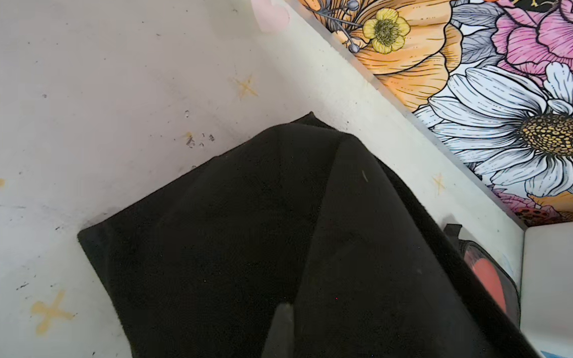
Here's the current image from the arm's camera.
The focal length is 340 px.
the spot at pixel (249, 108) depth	0.327 meters.
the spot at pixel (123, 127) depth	0.261 meters.
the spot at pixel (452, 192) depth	0.522 meters.
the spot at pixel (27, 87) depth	0.230 meters.
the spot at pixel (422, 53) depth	0.423 meters.
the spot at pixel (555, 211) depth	0.622 meters.
